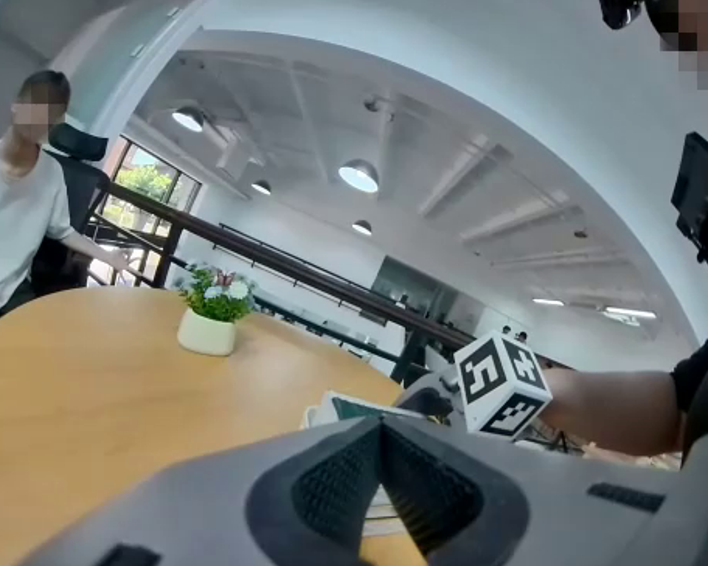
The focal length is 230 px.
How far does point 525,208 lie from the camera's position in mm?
2864

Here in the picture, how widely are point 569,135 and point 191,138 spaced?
439.0 centimetres

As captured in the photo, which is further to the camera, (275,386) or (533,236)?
(533,236)

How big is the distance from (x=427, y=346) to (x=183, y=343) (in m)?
5.54

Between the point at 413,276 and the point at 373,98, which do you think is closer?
the point at 373,98

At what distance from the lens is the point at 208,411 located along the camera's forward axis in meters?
0.25

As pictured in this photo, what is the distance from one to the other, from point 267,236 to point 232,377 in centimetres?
523.9

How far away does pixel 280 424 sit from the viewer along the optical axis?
290 millimetres

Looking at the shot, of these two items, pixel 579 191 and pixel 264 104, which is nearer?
pixel 579 191

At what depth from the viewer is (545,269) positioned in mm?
3666

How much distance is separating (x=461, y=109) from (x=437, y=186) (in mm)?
3069

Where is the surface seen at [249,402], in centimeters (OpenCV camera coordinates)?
(-15.7, 17.3, 30.7)

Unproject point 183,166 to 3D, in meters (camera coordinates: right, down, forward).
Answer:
(-2.873, -1.989, 3.364)

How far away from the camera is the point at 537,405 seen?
5.52 inches

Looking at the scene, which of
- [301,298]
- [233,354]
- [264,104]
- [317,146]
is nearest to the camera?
[233,354]

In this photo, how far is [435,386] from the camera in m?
0.23

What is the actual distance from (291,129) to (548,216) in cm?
401.6

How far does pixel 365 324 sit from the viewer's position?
5128 mm

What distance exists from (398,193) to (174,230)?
4.17 meters

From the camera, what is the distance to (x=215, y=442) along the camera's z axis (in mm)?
209

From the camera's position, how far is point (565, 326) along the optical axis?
3.88 meters

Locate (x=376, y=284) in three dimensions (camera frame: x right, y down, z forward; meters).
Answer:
(0.512, 0.032, 5.343)

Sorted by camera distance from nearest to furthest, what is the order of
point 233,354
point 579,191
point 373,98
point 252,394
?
point 252,394
point 233,354
point 579,191
point 373,98
